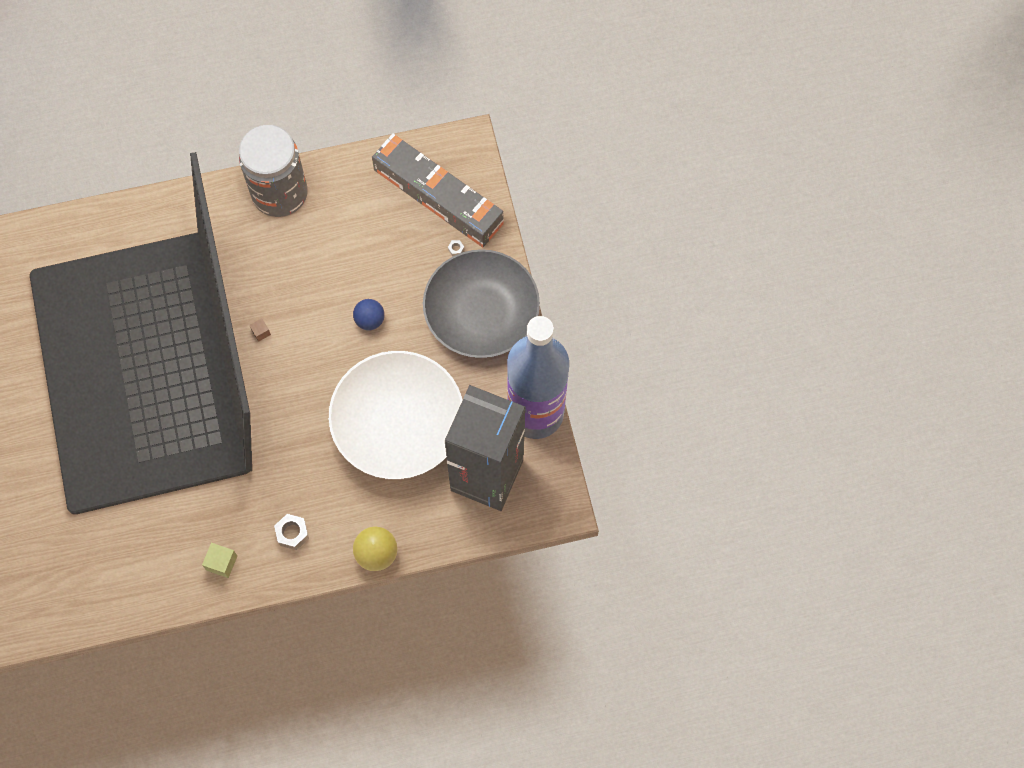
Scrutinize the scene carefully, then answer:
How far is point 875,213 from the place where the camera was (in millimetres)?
2925

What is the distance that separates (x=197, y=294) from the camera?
83.71 inches

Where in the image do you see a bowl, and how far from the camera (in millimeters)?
(480, 303), 2132 millimeters

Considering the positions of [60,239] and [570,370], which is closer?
[60,239]

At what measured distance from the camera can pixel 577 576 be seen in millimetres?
2690

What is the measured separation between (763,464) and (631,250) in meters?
0.470

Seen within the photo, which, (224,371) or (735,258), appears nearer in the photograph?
(224,371)

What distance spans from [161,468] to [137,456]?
0.036 meters

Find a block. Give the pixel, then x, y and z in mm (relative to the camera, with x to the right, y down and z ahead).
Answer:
(260, 329), at (-338, -73, 2101)

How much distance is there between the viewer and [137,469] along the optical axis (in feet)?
6.700

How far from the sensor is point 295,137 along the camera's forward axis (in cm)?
297.5

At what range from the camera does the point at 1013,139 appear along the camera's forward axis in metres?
2.978

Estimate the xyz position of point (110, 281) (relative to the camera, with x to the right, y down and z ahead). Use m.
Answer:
(-0.548, -0.140, 2.132)

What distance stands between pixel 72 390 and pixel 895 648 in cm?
143.1

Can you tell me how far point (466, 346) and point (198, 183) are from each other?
0.416 meters

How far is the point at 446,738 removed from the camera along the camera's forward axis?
2.597 metres

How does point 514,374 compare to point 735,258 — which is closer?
point 514,374

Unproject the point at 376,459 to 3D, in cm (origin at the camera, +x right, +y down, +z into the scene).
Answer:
(-17.8, 9.9, 204.8)

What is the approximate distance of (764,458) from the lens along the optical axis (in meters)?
2.763
